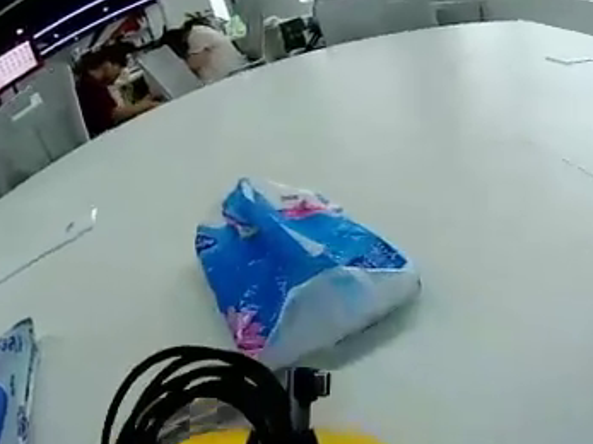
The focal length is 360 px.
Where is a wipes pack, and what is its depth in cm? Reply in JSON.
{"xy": [299, 277], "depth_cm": 16.7}
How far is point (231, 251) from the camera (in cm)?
23.3
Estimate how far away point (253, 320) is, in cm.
18.3
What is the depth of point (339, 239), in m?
0.21
